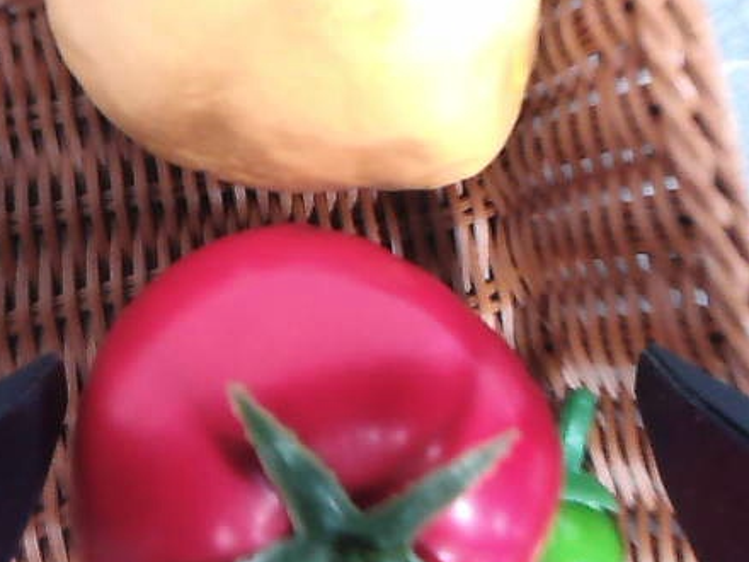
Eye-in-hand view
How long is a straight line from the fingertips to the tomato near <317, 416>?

Around 1.5 cm.

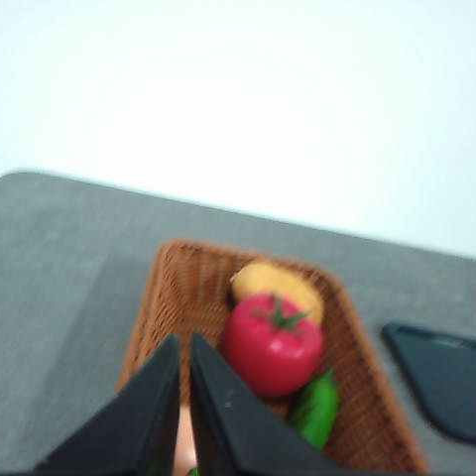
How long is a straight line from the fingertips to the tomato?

Around 24.4 cm.

